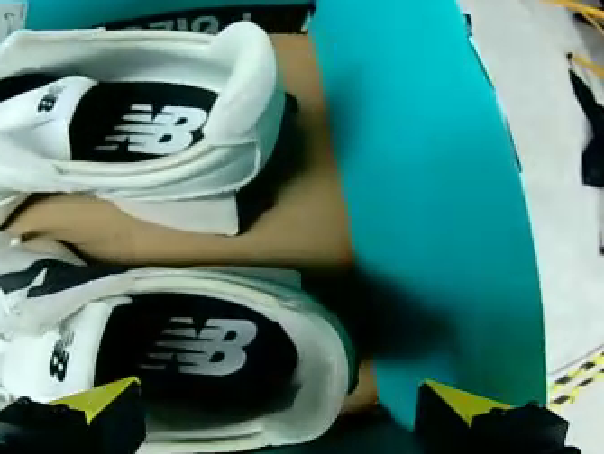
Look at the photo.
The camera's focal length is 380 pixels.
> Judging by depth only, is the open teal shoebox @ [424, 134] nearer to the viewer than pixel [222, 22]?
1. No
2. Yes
2. Yes
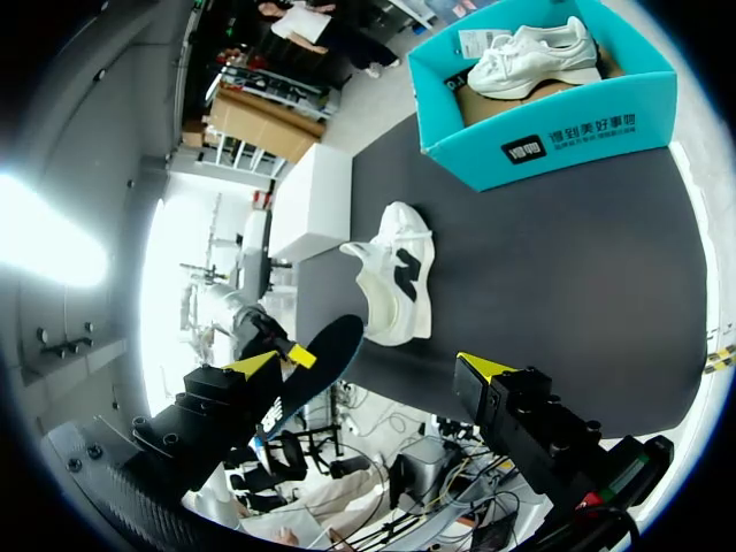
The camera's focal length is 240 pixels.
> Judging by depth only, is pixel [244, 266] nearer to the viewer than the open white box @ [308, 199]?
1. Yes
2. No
2. No
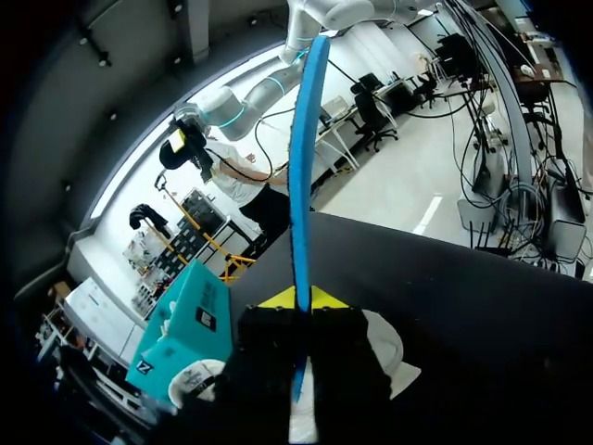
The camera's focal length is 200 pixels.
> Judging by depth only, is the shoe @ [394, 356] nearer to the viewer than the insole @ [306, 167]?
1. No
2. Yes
1. No
